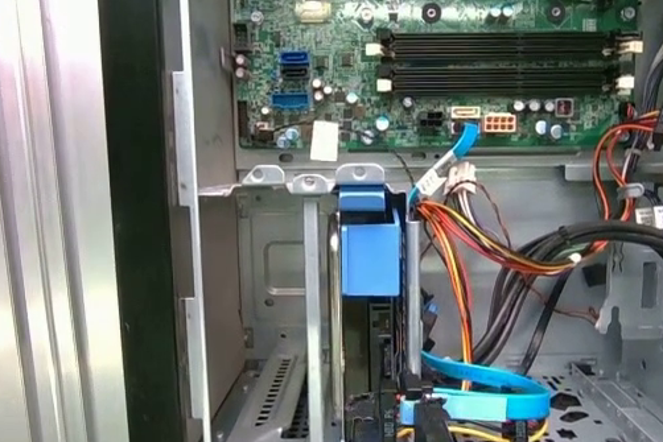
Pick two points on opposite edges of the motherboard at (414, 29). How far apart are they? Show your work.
Real span ≈ 25.0 cm
Endpoints: (234, 29), (635, 29)
Span in pixels = 635 − 234 = 401 px
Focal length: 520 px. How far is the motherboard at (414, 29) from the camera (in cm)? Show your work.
Distance from the camera = focal length × real span ÷ span in pixels = 520 × 25.0 ÷ 401 = 32.4 cm
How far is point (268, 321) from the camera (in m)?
0.36
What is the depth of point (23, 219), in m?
0.36
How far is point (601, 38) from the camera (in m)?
0.32
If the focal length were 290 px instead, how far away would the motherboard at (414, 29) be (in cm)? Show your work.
Distance from the camera = focal length × real span ÷ span in pixels = 290 × 25.0 ÷ 401 = 18.1 cm
